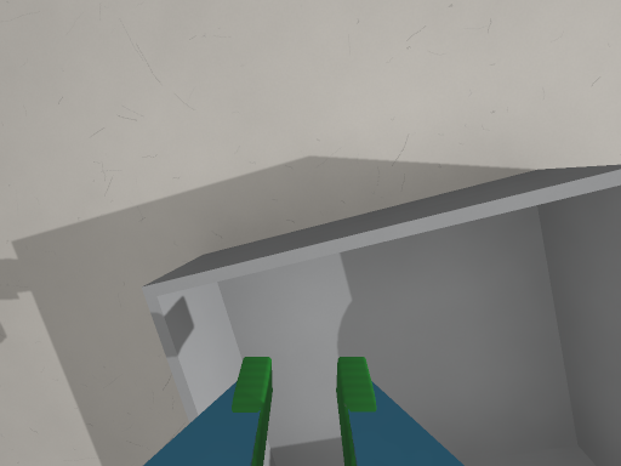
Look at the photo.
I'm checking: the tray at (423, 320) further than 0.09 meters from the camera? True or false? True
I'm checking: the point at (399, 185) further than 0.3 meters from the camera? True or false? False
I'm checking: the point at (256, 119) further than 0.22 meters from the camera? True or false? False
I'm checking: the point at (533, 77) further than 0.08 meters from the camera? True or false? True
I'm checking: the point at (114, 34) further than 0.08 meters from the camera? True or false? True
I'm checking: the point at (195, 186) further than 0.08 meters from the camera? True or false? True
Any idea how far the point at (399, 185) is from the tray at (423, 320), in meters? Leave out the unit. 0.059
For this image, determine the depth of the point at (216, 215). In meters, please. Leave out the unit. 0.139
